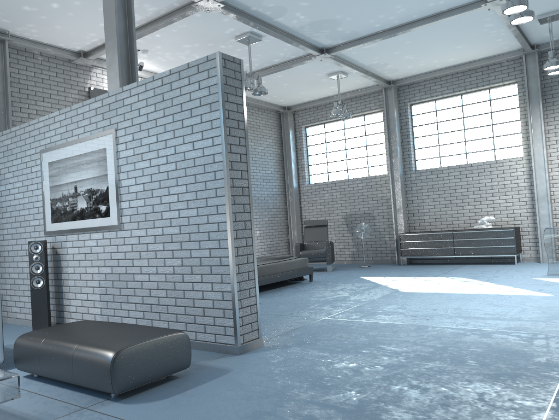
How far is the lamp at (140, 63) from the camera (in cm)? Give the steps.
Edge pixels: (139, 49), (140, 71)
Actual size ≈ 35.4 cm
Apparent size = √((140 - 139)² + (71 - 49)²) = 22 px
Focal length ≈ 480 px
Distance from the camera = focal length · actual size / apparent size = 480 · 35.4 / 22 = 772.4 cm
